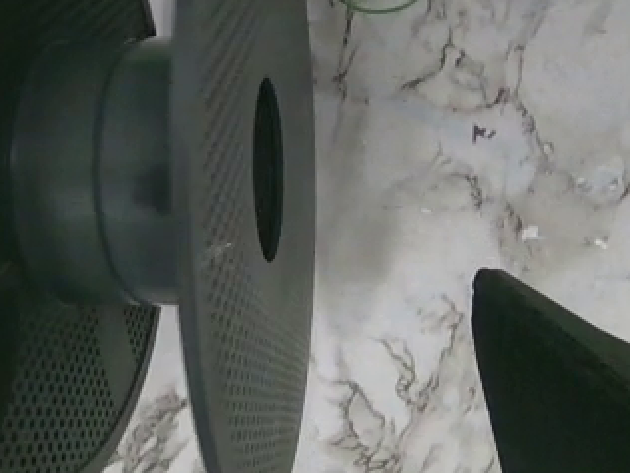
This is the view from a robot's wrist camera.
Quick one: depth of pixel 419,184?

~0.329 metres

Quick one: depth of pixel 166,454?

~0.363 metres

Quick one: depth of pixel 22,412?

~0.209 metres

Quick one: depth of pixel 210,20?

~0.146 metres

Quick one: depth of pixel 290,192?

~0.267 metres

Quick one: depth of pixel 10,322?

~0.140 metres

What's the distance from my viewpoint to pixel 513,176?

~0.324 metres

